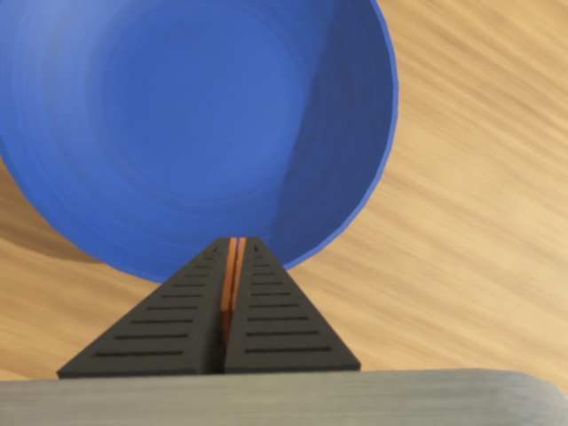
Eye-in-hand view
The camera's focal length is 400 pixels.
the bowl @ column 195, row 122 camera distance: 8.2 inches
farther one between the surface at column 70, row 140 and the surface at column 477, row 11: The surface at column 477, row 11
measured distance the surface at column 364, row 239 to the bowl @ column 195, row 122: 4.5 inches
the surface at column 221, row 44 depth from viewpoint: 8.3 inches
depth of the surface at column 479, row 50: 9.8 inches
